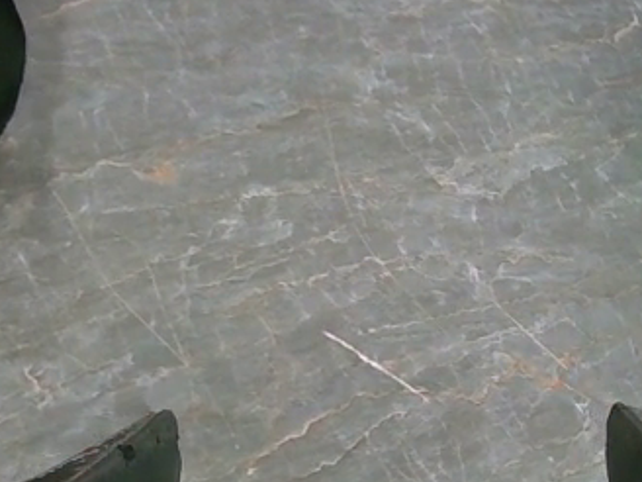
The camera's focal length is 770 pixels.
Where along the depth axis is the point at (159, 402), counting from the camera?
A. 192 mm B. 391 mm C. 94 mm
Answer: B
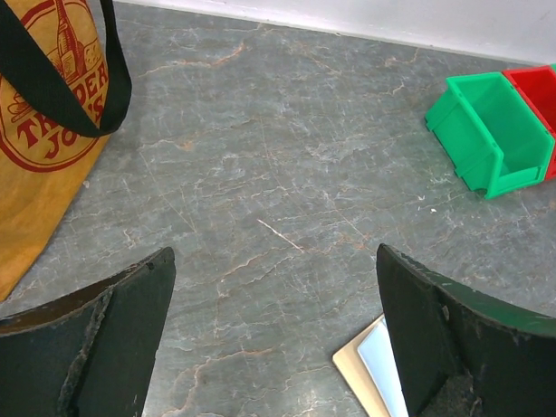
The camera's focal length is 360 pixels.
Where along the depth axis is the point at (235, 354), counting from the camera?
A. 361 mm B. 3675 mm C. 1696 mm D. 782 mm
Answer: A
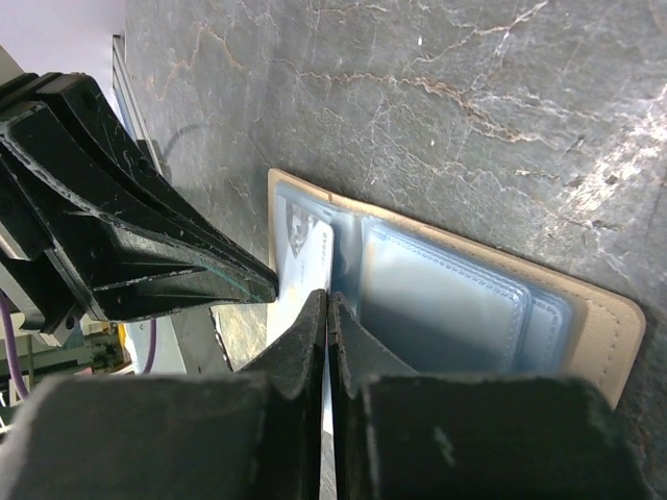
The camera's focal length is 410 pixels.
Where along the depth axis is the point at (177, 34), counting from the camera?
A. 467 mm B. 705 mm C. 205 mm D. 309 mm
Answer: D
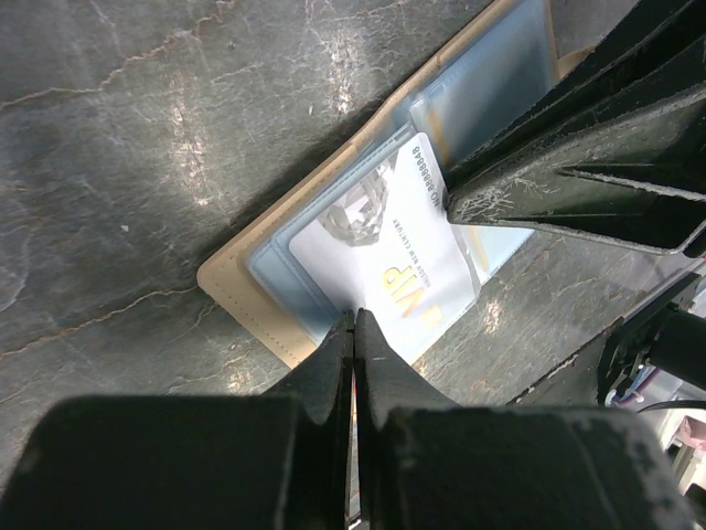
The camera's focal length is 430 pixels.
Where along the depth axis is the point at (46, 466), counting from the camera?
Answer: 30 mm
